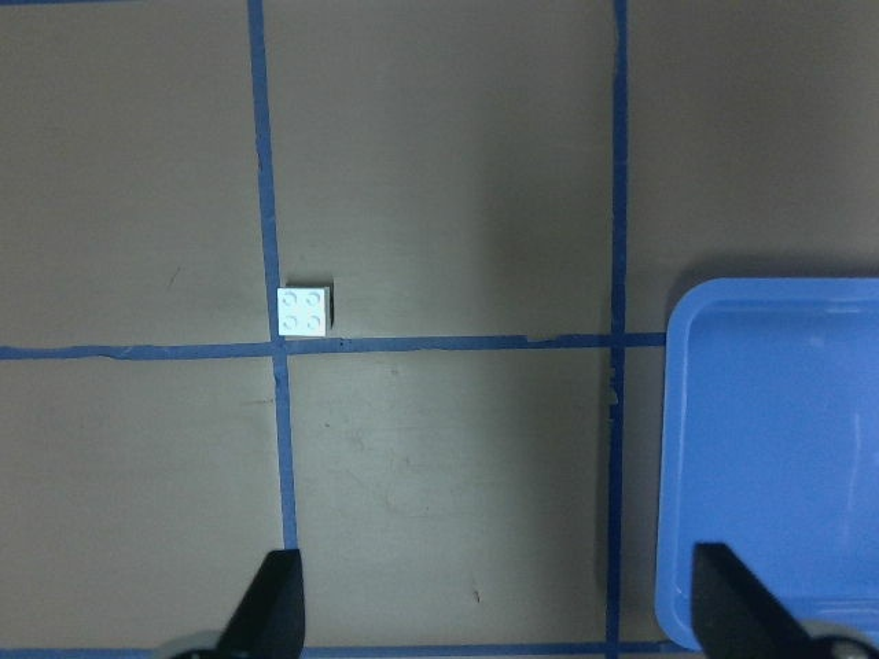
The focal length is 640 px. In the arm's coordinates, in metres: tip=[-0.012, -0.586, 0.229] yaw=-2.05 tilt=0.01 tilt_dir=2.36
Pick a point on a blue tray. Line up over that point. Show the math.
Blue tray: at (771, 433)
Going straight down, the gripper lands at: (467, 379)
Offset right in the picture ≈ 0.187 m
Offset up in the picture ≈ -0.036 m
Picture right, in the arm's axes = (cos(yaw), sin(yaw)) = (cos(-2.05), sin(-2.05)) = (-0.461, -0.887)
Picture up, in the arm's axes = (-sin(yaw), cos(yaw)) = (0.887, -0.461)
Move = offset right * picture right + offset up * picture up = 0.187 * (-0.461, -0.887) + (-0.036) * (0.887, -0.461) = (-0.118, -0.149) m
Target = tip + move = (-0.012, -0.586) + (-0.118, -0.149) = (-0.130, -0.735) m
Distance to move = sqrt((-0.118)^2 + (-0.149)^2) = 0.190 m
Lined up to begin with (within 0.02 m)? 0.190 >= 0.02, so no
